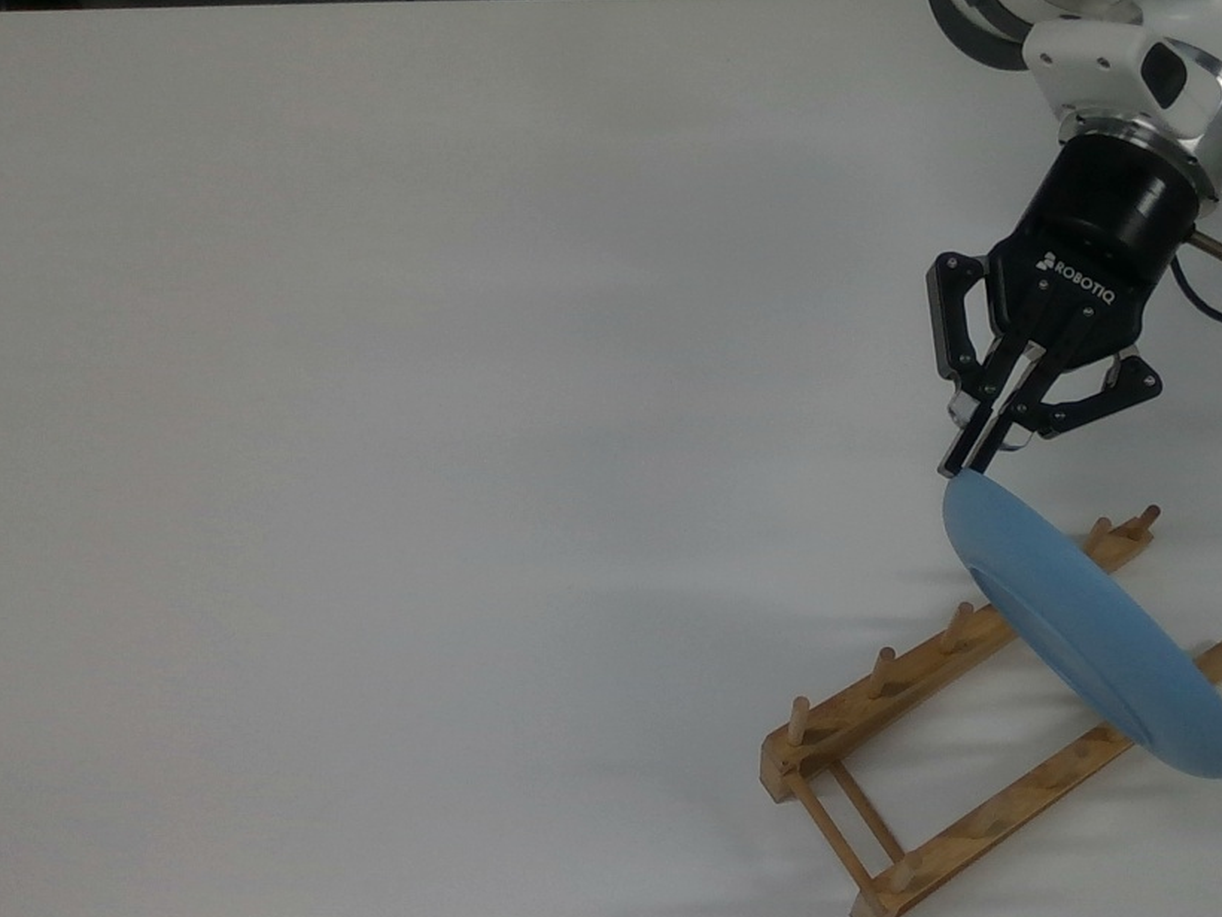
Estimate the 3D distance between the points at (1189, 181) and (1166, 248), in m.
0.039
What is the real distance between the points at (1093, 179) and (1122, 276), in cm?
4.9
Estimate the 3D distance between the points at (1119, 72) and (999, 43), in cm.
14.2
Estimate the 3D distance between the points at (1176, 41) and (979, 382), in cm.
19.0
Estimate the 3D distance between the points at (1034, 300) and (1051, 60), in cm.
11.3
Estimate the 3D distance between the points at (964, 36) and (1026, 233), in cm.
15.8
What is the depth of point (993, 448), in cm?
63.9
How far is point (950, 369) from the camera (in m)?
0.655
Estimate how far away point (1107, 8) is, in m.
0.669
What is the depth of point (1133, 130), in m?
0.645
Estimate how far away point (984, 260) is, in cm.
65.8
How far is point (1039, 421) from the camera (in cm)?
64.7
